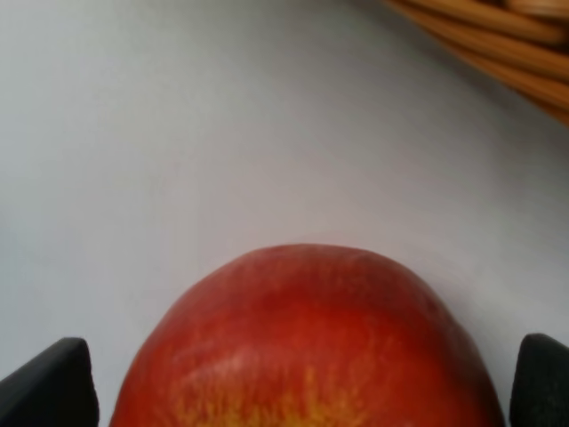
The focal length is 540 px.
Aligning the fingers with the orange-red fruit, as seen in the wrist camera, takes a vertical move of two centimetres up.
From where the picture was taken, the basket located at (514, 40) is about eight centimetres away.
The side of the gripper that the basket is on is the right.
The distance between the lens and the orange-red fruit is nine centimetres.
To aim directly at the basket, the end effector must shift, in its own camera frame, up.
